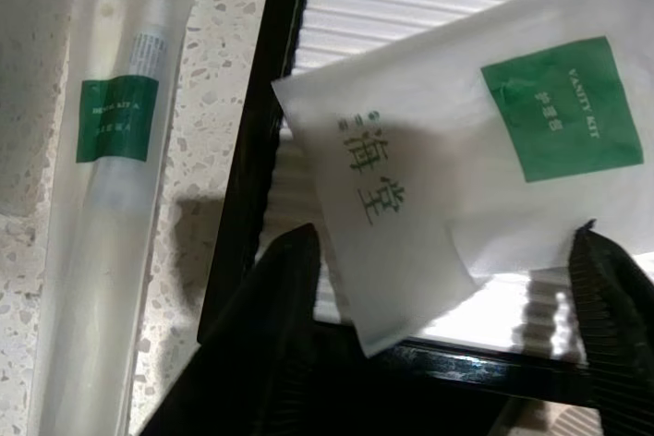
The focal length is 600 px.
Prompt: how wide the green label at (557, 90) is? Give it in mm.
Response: 27

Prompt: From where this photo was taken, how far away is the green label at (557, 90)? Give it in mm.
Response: 128

